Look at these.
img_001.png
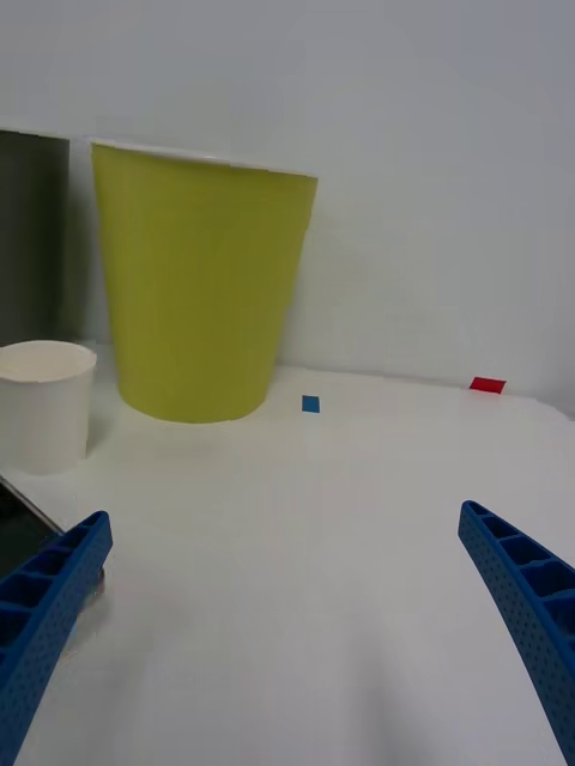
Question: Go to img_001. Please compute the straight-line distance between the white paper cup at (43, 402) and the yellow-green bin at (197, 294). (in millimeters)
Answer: 143

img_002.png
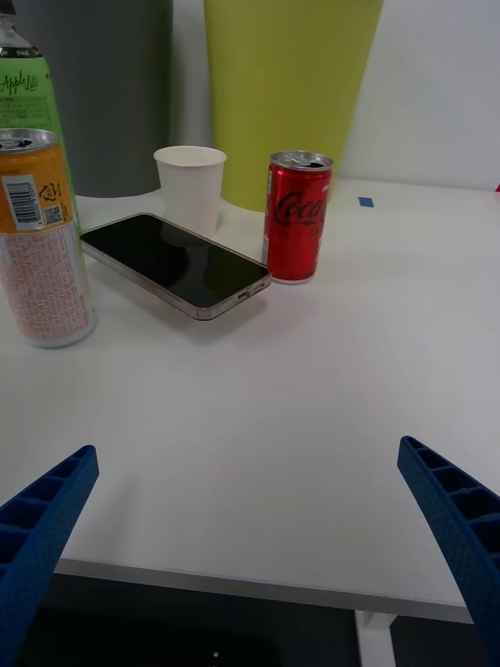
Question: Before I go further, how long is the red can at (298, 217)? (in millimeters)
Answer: 111

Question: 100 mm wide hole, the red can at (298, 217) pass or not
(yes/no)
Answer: yes

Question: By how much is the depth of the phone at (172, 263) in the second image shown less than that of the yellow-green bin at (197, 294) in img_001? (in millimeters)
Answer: 66

